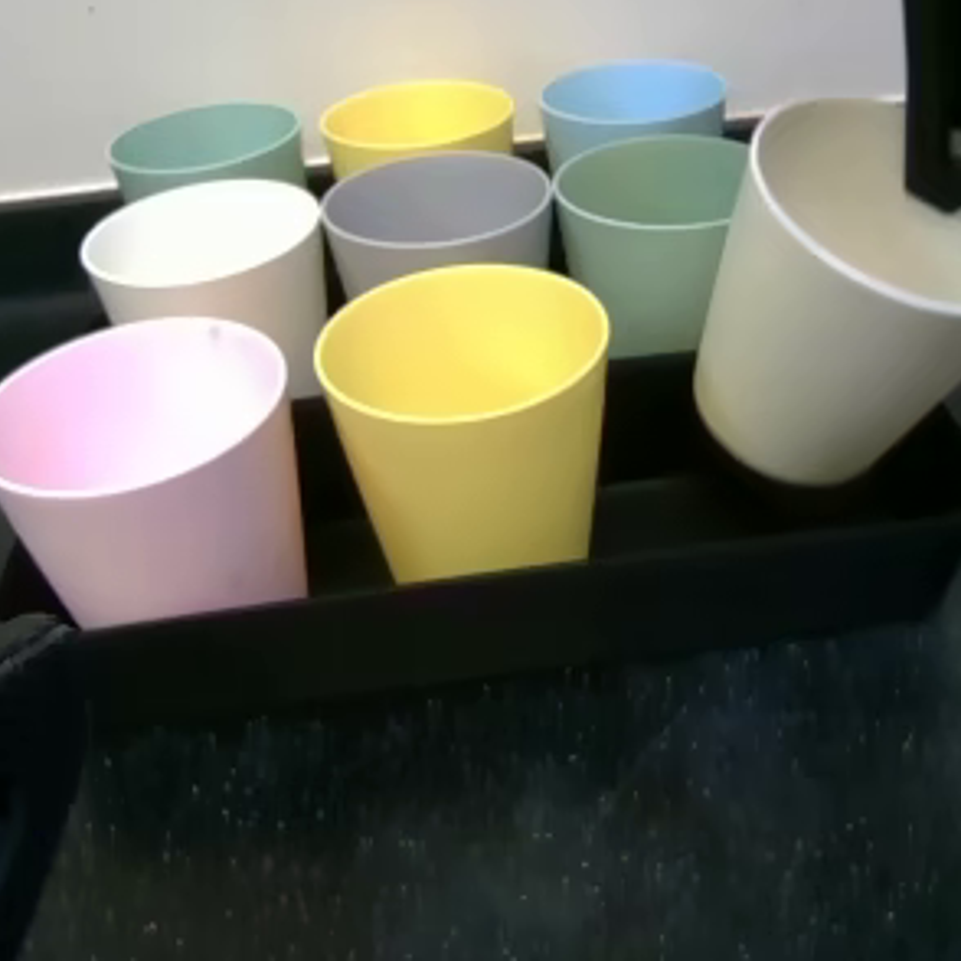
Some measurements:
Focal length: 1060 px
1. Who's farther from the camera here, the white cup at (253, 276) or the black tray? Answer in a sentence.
Of the white cup at (253, 276) and the black tray, the one farther from the camera is the white cup.
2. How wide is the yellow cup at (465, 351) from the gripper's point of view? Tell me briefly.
The width of the yellow cup at (465, 351) is 6.5 centimeters.
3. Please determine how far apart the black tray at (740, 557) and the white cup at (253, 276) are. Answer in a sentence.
The distance separating the black tray at (740, 557) and the white cup at (253, 276) is roughly 17.0 centimeters.
